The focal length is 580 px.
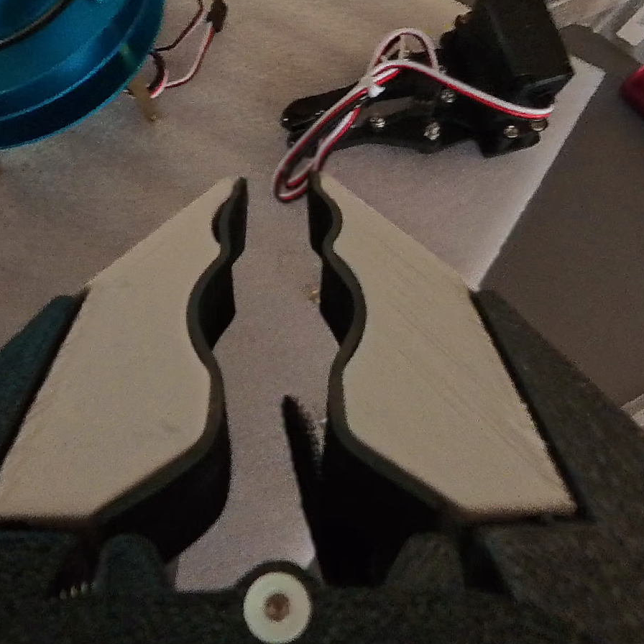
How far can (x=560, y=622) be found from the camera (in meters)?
0.057

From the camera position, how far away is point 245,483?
21.1cm

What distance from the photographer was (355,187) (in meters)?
0.232

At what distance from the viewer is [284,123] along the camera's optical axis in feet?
0.742

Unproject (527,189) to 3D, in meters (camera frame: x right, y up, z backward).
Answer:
(0.082, 0.058, -0.234)

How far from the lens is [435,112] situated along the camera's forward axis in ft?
0.750

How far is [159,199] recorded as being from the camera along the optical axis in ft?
0.752

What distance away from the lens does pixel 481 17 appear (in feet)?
0.631

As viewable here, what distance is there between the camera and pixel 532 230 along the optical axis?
233 millimetres

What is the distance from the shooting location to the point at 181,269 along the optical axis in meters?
0.098
